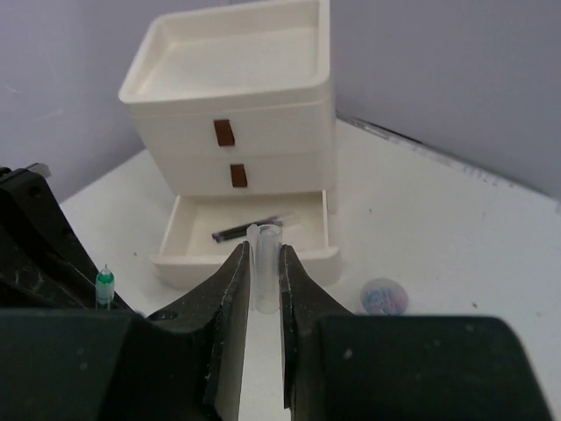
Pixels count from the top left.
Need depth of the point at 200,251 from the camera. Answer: The point at 200,251 sits 57.0 cm from the camera.
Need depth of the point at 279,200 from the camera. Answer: The point at 279,200 sits 60.4 cm from the camera.
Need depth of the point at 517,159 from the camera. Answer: The point at 517,159 sits 55.8 cm from the camera.
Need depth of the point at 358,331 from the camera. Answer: The point at 358,331 sits 3.3 cm from the camera.
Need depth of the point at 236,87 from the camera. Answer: The point at 236,87 sits 41.0 cm from the camera.
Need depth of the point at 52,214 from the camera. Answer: The point at 52,214 sits 21.6 cm from the camera.
